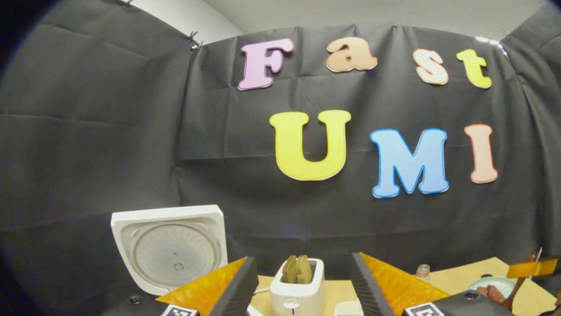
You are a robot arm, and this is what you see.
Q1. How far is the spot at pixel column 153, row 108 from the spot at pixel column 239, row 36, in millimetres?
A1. About 676 millimetres.

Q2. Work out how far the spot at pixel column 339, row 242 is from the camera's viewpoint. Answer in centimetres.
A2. About 83.8 centimetres.

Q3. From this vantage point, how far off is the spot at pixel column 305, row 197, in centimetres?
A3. About 89.3 centimetres.

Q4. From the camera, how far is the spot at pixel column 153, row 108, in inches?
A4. About 36.5 inches.

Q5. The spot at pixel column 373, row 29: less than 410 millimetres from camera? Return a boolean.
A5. False

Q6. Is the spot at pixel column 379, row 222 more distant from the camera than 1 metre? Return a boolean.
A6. False

